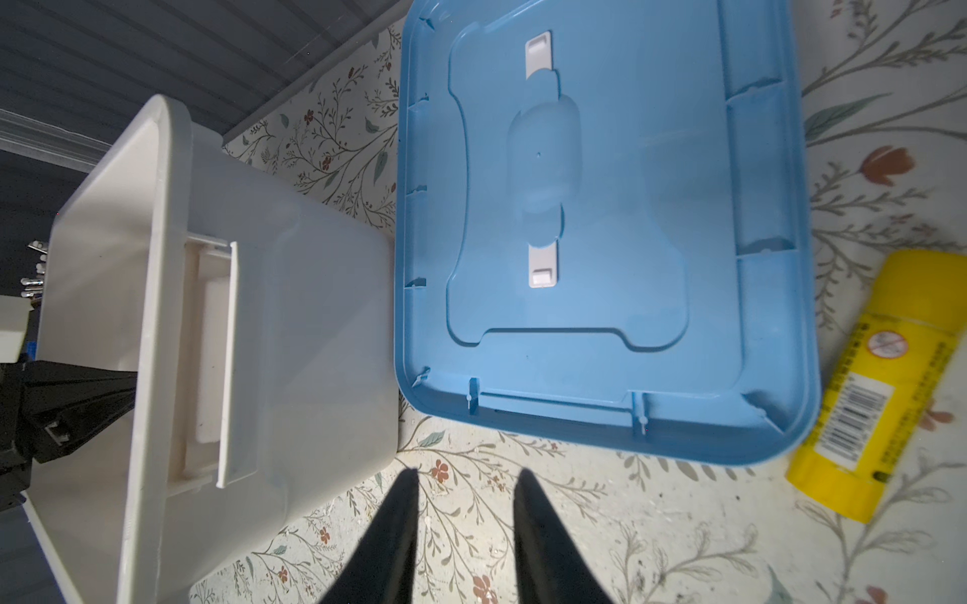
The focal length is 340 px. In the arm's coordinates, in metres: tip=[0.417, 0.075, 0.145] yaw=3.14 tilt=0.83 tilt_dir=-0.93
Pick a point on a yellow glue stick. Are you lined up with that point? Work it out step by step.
Yellow glue stick: at (864, 387)
Spot straight below the gripper: (581, 416)
Gap right in the picture ≈ 0.111 m
Gap up in the picture ≈ 0.021 m
Picture right, in the arm's axes = (cos(yaw), sin(yaw)) = (cos(3.14), sin(3.14)) = (-1.000, 0.002)
Picture up, in the arm's axes = (-sin(yaw), cos(yaw)) = (-0.002, -1.000)
Move = gap right · picture right + gap up · picture up = 0.111 · (-1.000, 0.002) + 0.021 · (-0.002, -1.000) = (-0.111, -0.021) m
Goal = tip + move = (0.417, 0.075) + (-0.111, -0.021) = (0.306, 0.054) m
Length of the move = √((-0.111)² + (-0.021)²) = 0.113 m
Lined up (within 0.02 m)? 0.113 ≥ 0.02, so no
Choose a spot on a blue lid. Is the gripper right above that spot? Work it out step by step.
Blue lid: at (602, 209)
Spot straight below the gripper: (581, 416)
Gap right in the picture ≈ 0.021 m
Gap up in the picture ≈ 0.114 m
Picture right, in the arm's axes = (cos(yaw), sin(yaw)) = (cos(3.14), sin(3.14)) = (-1.000, 0.002)
Picture up, in the arm's axes = (-sin(yaw), cos(yaw)) = (-0.002, -1.000)
Move = gap right · picture right + gap up · picture up = 0.021 · (-1.000, 0.002) + 0.114 · (-0.002, -1.000) = (-0.021, -0.114) m
Goal = tip + move = (0.417, 0.075) + (-0.021, -0.114) = (0.396, -0.039) m
Length of the move = √((-0.021)² + (-0.114)²) = 0.116 m
Lined up (within 0.02 m)? 0.116 ≥ 0.02, so no
